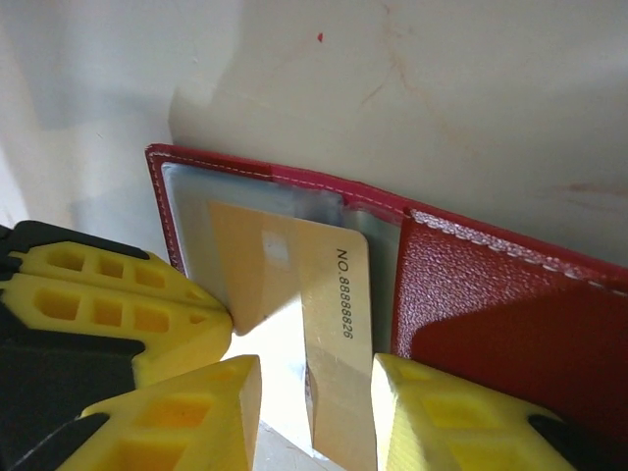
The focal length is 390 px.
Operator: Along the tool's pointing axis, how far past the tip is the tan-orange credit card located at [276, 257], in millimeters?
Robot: 21 mm along the approach axis.
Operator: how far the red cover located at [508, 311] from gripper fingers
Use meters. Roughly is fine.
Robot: The gap is 0.05 m.
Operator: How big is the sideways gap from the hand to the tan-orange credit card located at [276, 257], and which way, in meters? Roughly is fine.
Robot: It comes to 0.01 m left.
